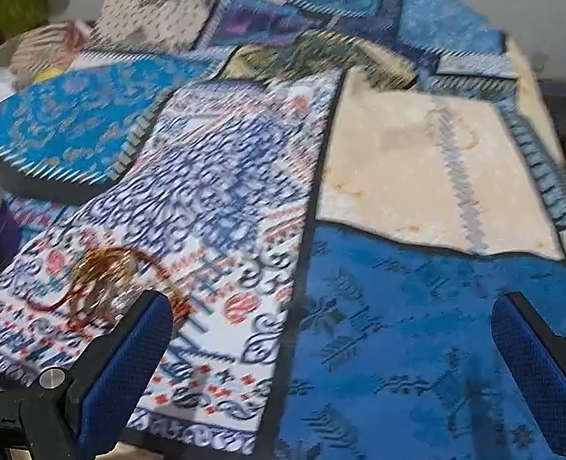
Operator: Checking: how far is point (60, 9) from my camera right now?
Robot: 1426 millimeters.
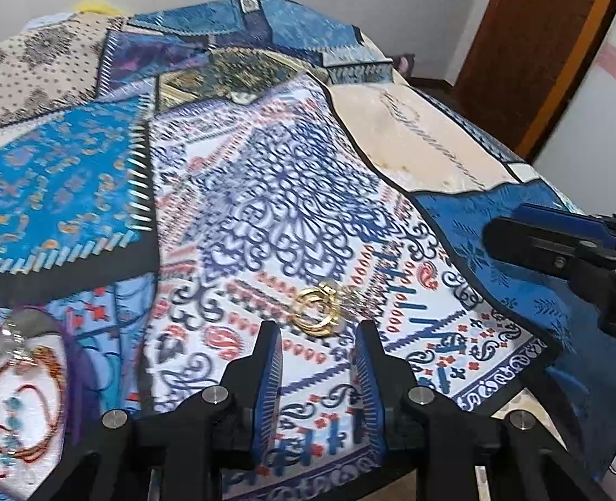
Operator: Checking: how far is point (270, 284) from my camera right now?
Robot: 154 millimeters.
